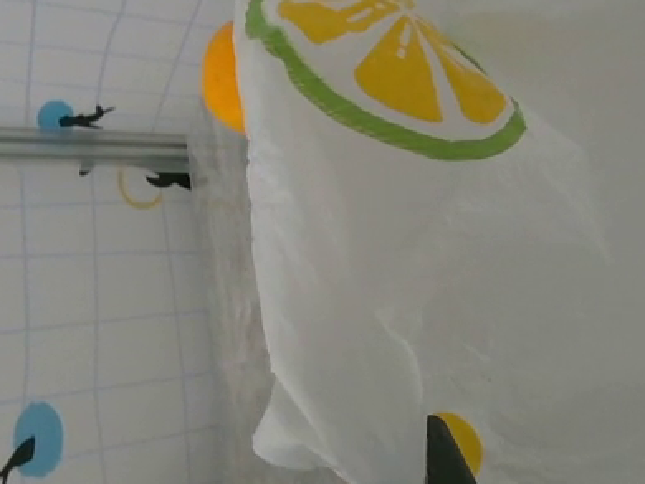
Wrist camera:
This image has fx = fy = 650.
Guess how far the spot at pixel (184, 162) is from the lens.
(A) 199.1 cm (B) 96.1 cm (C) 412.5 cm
B
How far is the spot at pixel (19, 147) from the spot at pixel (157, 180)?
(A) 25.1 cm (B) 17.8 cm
B
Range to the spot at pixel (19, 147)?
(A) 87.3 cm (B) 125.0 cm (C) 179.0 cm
A
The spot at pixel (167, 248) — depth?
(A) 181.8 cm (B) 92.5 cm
B
